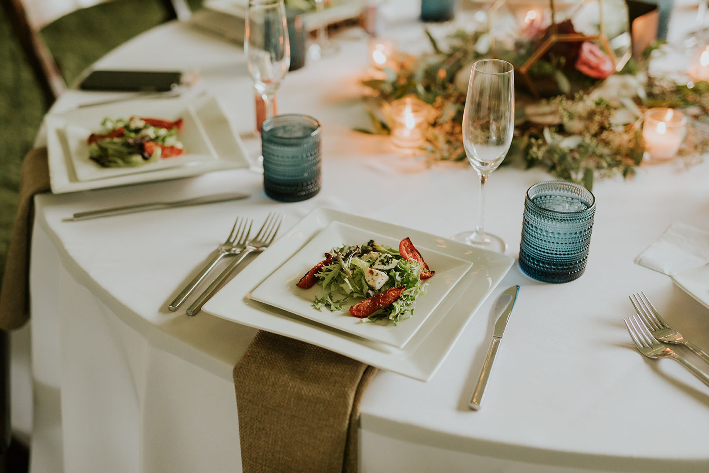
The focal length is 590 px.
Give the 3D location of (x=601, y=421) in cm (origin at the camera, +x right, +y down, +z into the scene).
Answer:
(29, 22, 70)

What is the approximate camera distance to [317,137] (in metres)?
1.13

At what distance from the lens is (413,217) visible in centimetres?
115

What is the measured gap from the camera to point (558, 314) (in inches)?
34.4

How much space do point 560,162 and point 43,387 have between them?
4.42ft

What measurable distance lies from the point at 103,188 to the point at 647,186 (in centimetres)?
111

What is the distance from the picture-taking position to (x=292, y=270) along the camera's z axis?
0.90 m

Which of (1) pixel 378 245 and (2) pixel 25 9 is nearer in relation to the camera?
(1) pixel 378 245

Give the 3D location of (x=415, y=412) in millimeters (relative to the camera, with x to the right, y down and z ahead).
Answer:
(73, 211, 713)

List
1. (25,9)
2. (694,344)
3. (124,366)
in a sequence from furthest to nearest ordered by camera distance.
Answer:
(25,9) > (124,366) > (694,344)

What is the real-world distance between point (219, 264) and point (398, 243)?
300 mm

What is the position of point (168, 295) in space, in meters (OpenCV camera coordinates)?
(-0.29, 0.09, 0.92)

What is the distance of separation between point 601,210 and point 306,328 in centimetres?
69

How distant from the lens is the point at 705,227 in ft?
3.58

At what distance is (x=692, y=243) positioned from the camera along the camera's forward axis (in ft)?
3.42

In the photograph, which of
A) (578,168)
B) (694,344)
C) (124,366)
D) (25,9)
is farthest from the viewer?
(25,9)

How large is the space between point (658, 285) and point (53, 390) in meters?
1.36

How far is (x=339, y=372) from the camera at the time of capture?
74 centimetres

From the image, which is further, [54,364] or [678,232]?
[54,364]

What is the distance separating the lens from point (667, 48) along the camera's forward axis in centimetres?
190

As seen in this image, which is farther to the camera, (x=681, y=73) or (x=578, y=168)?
(x=681, y=73)

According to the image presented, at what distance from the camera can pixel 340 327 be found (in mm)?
767

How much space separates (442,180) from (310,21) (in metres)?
0.98
